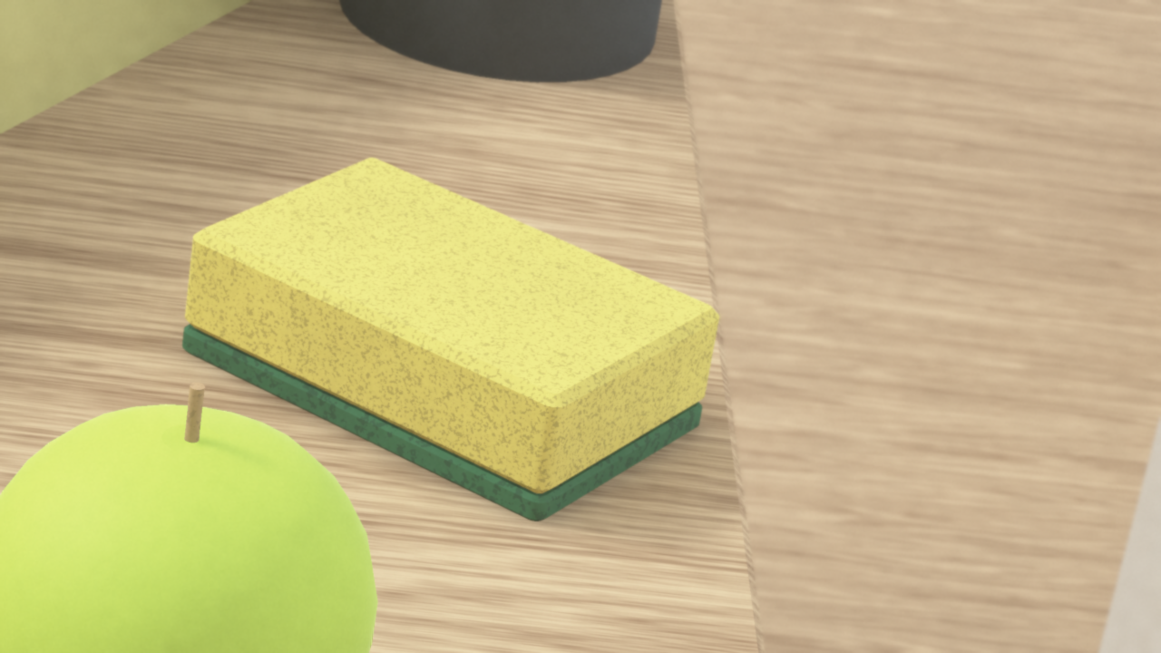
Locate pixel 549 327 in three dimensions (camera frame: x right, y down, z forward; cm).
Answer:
(-0.6, 0.0, 67.9)

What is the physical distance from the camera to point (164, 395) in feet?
2.262

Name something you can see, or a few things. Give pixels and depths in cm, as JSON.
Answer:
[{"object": "sponge", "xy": [450, 335], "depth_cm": 66.9}]

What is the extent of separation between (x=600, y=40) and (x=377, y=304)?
0.212m

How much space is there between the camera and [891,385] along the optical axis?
7.744ft

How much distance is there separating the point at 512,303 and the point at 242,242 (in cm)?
5.9

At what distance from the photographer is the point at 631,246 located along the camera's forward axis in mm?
788

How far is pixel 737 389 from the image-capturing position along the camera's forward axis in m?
2.321

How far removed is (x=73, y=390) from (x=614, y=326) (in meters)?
0.114

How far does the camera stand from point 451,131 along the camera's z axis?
832 mm

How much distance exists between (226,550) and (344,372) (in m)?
0.152

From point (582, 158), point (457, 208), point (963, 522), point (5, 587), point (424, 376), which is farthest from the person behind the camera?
point (963, 522)

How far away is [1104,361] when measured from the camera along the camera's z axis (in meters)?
2.447

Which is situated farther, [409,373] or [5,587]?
[409,373]

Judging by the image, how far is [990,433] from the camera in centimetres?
231.7

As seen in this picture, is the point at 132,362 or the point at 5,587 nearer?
the point at 5,587

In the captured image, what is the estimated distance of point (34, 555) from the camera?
1.757ft

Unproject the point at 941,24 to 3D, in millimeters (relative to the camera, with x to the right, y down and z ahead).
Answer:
(332, -279, 3021)
